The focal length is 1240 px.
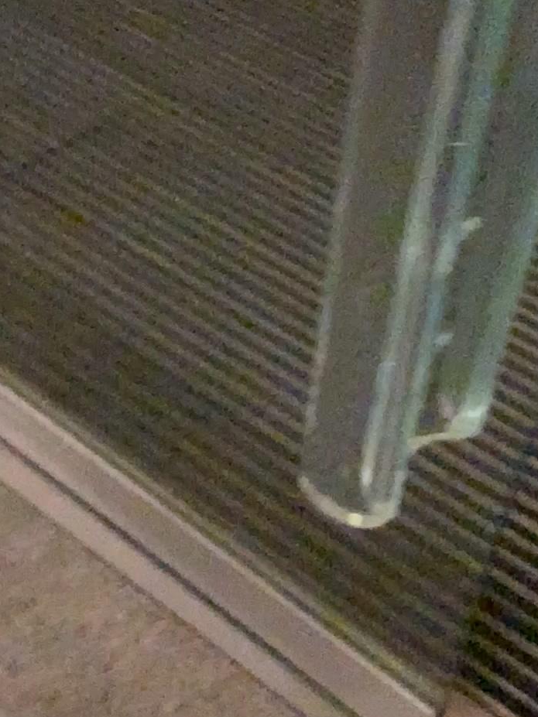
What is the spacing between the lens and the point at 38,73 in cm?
222

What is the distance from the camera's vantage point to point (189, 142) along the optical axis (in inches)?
82.9

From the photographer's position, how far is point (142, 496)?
1.54 m

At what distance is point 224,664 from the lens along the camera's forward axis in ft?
4.61

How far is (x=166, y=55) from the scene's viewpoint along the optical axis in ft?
7.52

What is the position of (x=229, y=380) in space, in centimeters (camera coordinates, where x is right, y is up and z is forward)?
(-5, -3, 173)

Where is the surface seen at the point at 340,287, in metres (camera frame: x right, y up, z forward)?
(0.11, 0.11, 1.89)

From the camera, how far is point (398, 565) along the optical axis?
1.53 meters

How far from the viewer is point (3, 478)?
157cm

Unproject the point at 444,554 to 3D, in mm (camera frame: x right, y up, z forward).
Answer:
(218, -242, 1549)

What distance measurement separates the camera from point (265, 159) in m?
2.08

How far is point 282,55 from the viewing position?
7.62ft

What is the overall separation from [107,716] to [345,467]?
1.53ft
